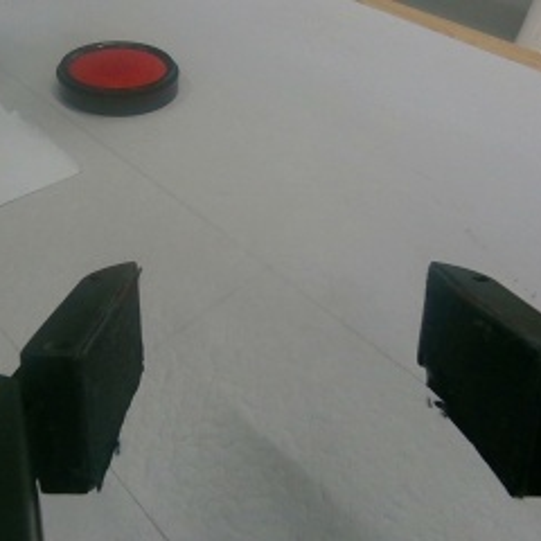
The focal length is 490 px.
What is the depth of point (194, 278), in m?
0.190
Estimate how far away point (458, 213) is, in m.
0.230
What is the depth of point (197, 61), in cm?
31.9
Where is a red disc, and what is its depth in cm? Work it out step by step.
Location: (113, 68)
Edges: (68, 68), (165, 68)
Size in pixels = 165 - 68 = 97 px
Real size ≈ 5.5 cm
Depth = focal length * real size / size in pixels = 490 * 5.5 / 97 = 27.8 cm
